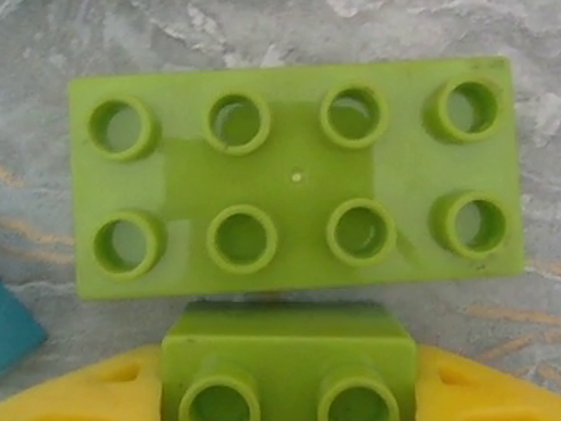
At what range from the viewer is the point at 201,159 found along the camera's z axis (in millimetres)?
86

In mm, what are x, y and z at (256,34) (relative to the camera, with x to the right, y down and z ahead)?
(-4, -28, 96)

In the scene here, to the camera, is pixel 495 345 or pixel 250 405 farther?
pixel 495 345

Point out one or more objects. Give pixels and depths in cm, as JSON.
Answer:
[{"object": "small green brick", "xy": [290, 396], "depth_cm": 7.8}, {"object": "long green brick", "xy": [293, 177], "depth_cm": 8.7}]

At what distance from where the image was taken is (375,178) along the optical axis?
87mm

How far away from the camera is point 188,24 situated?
0.315 ft

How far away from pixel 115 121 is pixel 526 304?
2.71 inches

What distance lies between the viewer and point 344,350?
0.256 ft

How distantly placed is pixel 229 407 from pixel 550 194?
59 mm

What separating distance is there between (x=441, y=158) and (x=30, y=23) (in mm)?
66

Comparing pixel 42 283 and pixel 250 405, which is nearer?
pixel 250 405

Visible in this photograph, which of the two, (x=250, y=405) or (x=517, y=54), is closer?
(x=250, y=405)

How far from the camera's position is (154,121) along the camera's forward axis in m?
0.08

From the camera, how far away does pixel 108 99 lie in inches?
3.33

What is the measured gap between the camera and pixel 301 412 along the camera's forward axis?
78 mm

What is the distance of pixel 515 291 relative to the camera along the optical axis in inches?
3.91

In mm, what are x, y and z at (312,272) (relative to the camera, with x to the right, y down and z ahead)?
(4, 8, 87)
